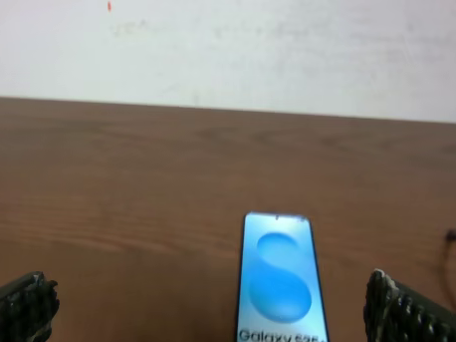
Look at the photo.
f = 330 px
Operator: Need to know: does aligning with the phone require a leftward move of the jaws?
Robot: nope
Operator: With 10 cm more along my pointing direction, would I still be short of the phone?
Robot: yep
